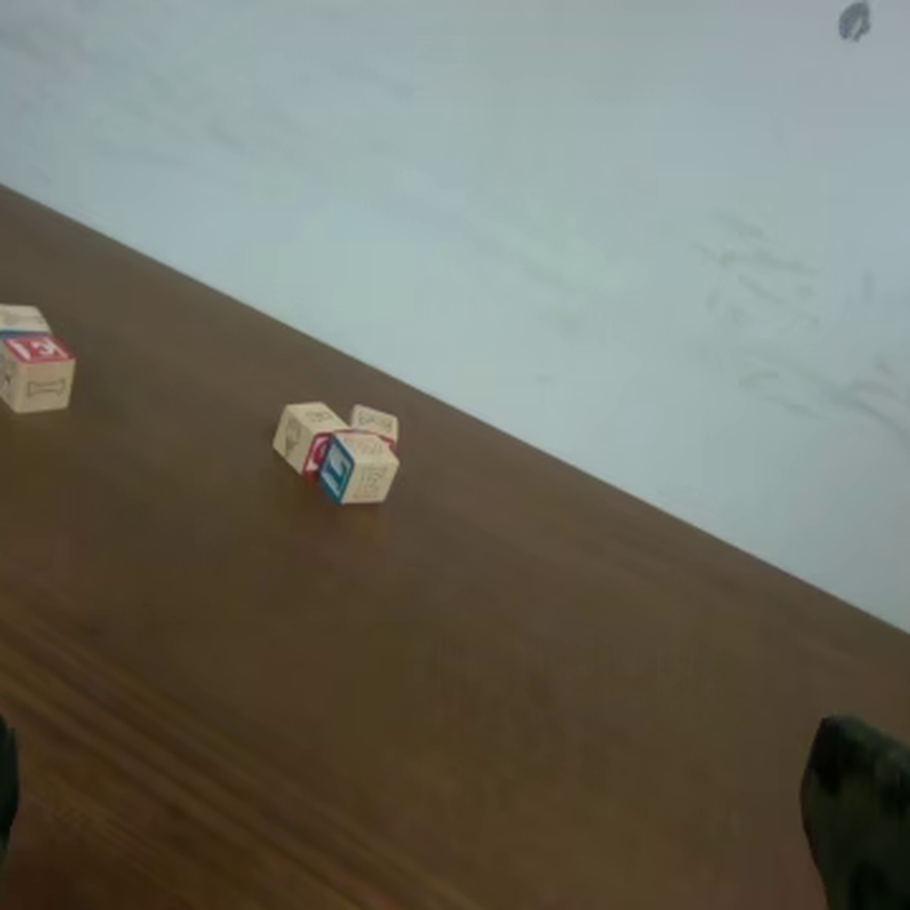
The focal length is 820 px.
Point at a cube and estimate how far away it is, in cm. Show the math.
Location: (36, 375)
Opposite edges: (35, 337), (35, 410)
Apparent span = 410 − 337 = 73 px
Physical span ≈ 3.9 cm
Distance from the camera = focal length × physical span / apparent span = 820 × 3.9 / 73 = 43.8 cm
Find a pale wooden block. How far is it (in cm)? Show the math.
Location: (360, 458)
Opposite edges: (324, 457), (393, 480)
Apparent span = √((393 − 324)² + (480 − 457)²) = 73 px
Physical span ≈ 4.2 cm
Distance from the camera = focal length × physical span / apparent span = 820 × 4.2 / 73 = 47.2 cm
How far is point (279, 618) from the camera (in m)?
0.370
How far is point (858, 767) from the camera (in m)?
0.085
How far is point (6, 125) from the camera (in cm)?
69.4
